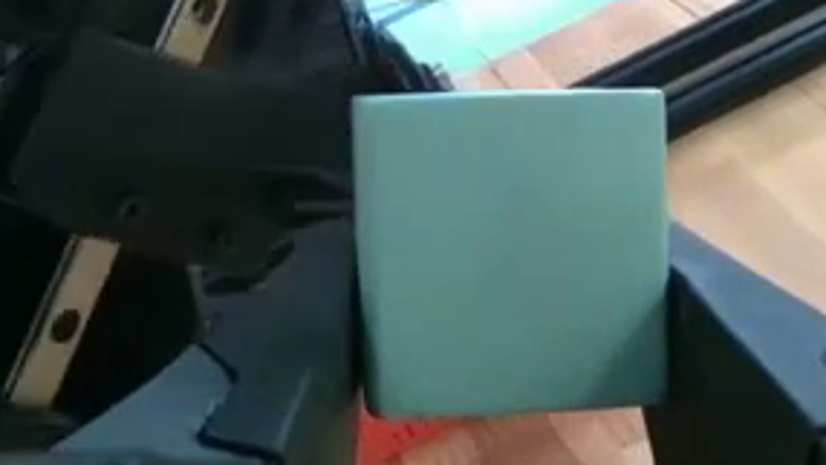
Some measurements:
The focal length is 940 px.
<question>How wide should I open the fingers to get around the teal block?
(A) 6.1 cm
(B) 2.9 cm</question>
<answer>(B)</answer>
<question>How far off is the teal block from whoever took this picture?
(A) 4.4 cm
(B) 18.0 cm
(C) 8.9 cm
(D) 36.5 cm</question>
<answer>(C)</answer>
